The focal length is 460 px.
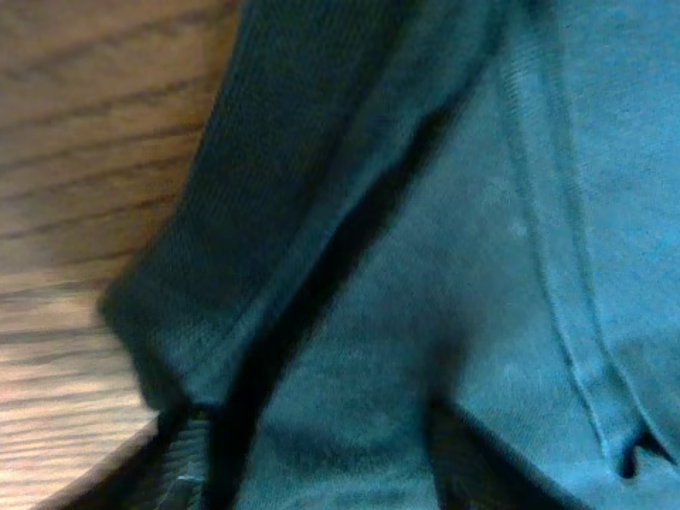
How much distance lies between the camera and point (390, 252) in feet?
0.252

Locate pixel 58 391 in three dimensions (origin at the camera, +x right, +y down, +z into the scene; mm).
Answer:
(-57, 28, 91)

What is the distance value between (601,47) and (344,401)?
74mm

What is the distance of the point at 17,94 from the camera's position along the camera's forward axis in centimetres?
6.1

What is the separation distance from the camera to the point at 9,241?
7.2 cm

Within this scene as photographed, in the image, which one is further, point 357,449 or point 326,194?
point 357,449

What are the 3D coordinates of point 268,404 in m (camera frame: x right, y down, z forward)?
(-0.014, 0.030, 0.091)

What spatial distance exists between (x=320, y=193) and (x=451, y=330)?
37 millimetres

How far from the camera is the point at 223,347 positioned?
8.3 centimetres

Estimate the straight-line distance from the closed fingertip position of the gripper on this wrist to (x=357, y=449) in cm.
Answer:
1.3

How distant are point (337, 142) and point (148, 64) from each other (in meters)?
0.028

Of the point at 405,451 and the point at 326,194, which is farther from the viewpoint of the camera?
the point at 405,451

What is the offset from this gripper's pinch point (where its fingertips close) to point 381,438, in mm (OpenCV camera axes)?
(13, 6, 5)

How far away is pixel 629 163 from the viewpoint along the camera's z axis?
0.074 metres

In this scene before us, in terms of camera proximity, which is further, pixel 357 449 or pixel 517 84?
pixel 357 449

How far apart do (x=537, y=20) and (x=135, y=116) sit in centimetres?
5.7

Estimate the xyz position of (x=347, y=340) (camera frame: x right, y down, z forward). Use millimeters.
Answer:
(1, 16, 85)

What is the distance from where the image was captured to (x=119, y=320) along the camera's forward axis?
0.271 feet

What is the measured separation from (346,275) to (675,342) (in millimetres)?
71

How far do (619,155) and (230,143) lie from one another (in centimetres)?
6.0

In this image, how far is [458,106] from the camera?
2.60 inches

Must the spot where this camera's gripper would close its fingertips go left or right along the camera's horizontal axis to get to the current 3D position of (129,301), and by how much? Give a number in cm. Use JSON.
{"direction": "left", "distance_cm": 3.3}

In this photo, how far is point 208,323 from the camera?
80 mm

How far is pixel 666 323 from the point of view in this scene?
93mm

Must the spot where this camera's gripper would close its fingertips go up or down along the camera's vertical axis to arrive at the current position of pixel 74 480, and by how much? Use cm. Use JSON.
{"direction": "down", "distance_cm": 2.0}
